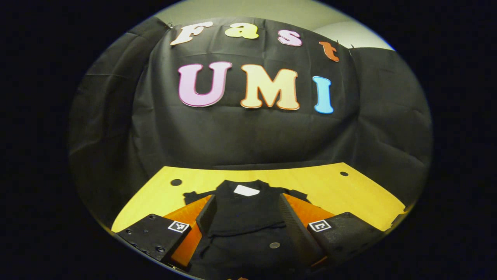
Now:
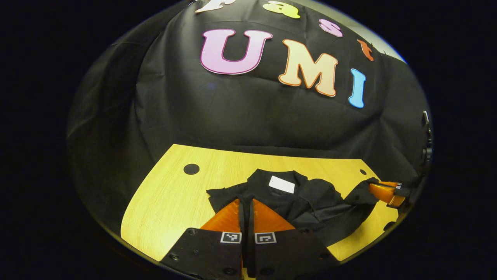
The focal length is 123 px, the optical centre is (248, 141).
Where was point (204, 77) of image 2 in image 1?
[183, 110]
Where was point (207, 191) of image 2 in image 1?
[183, 195]
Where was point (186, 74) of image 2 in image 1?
[170, 108]
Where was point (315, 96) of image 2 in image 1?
[279, 113]
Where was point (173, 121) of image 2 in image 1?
[164, 148]
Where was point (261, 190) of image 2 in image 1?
[226, 195]
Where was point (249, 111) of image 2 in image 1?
[222, 135]
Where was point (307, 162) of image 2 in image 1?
[278, 173]
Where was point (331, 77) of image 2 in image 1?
[291, 91]
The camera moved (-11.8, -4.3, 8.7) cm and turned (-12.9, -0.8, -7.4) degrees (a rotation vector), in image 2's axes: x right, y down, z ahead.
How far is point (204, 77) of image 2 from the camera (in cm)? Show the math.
In image 1: (183, 110)
Lens distortion: too large to triangulate
Depth ~ 43.8 cm
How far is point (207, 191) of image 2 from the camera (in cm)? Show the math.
In image 1: (183, 195)
Lens distortion: too large to triangulate
Depth ~ 26.8 cm
